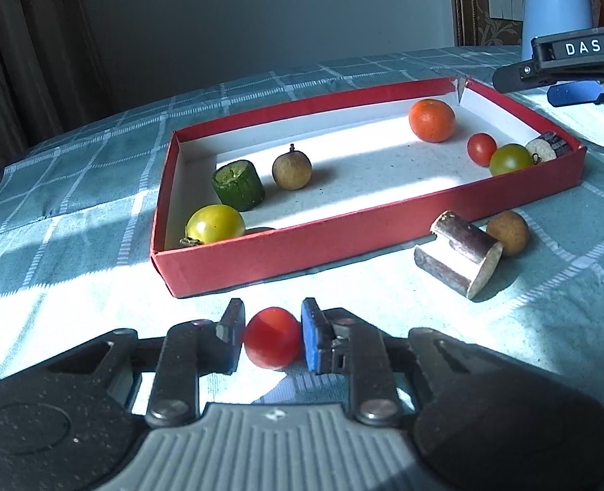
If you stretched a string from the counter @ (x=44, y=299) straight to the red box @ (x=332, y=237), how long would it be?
198 millimetres
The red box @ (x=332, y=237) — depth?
181 millimetres
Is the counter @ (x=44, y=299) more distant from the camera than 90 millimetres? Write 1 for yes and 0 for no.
1
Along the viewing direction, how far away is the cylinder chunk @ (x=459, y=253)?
157 millimetres
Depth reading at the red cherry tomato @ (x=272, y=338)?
139 millimetres
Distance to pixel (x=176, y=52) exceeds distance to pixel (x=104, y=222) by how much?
759 millimetres
